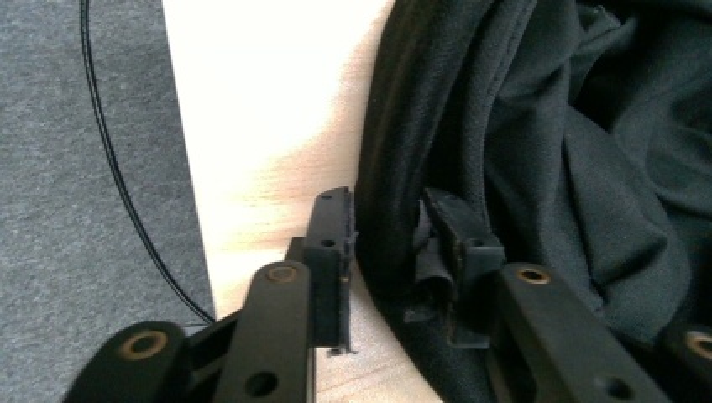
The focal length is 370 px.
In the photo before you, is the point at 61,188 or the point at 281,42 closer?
the point at 281,42

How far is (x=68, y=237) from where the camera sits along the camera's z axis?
0.630m

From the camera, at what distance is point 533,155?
0.117m

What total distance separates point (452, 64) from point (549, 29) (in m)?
0.052

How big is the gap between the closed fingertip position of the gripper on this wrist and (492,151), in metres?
0.045

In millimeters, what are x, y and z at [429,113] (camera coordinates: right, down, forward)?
(18, -22, 93)

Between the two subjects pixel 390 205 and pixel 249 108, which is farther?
pixel 249 108

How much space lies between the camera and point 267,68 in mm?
120

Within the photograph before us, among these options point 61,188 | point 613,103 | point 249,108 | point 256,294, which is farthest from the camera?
point 61,188

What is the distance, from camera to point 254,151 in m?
0.119

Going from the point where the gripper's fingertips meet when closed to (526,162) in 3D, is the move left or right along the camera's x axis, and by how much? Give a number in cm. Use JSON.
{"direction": "right", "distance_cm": 4.6}

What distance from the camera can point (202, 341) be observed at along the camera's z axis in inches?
2.49

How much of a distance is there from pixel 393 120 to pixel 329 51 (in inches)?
1.93

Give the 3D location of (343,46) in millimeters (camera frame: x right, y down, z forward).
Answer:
(-4, -54, 127)

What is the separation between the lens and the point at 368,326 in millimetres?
134

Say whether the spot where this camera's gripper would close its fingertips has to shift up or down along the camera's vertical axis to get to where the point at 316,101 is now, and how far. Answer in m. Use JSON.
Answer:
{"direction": "up", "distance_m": 0.042}

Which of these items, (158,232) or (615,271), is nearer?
(615,271)

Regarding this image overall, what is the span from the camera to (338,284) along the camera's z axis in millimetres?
75

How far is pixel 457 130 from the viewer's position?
101 mm

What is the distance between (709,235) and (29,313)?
0.868 meters

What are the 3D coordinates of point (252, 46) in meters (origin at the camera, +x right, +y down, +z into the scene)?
(-0.034, -0.051, 0.118)

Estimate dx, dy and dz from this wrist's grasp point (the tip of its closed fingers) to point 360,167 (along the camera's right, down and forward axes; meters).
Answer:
(-0.008, -0.020, 0.014)

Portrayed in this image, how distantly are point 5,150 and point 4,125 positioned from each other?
0.134 ft

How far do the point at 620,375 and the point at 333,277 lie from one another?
0.159ft

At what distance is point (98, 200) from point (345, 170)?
0.686 metres

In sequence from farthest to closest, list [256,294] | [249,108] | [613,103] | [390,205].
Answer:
[613,103] → [249,108] → [390,205] → [256,294]

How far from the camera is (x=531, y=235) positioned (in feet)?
0.390
